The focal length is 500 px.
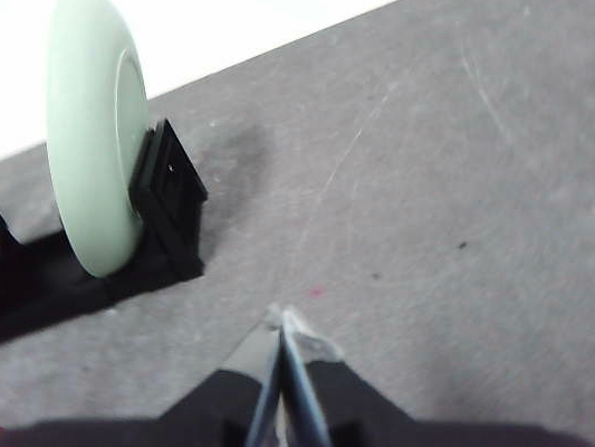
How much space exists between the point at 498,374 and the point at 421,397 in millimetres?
35

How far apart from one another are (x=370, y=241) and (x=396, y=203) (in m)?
0.04

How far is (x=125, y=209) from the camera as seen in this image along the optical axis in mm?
315

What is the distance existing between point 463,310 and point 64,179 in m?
0.22

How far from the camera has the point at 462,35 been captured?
52.7cm

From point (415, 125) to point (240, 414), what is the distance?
0.37 metres

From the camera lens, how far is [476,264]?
27.9cm

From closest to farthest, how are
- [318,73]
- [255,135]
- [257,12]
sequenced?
[255,135] → [318,73] → [257,12]

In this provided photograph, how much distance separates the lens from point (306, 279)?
0.32 metres

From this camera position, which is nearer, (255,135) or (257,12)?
(255,135)

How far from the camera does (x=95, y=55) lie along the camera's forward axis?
0.29 m

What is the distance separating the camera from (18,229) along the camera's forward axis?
1.778ft

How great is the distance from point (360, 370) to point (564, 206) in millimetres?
151

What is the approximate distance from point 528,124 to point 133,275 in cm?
30.1

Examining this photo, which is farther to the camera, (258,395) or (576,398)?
(576,398)

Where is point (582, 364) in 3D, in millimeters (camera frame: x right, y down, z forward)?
(120, 60, 216)

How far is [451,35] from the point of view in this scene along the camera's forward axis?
1.759 feet

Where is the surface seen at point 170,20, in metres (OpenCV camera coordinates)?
(-0.176, -0.280, 0.693)

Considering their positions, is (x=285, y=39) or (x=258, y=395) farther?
(x=285, y=39)

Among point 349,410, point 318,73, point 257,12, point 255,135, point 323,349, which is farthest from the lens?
point 257,12

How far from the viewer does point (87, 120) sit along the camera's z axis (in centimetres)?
27.4

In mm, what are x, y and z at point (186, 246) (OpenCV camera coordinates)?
(-78, 16, 352)

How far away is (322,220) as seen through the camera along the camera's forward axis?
0.36 metres
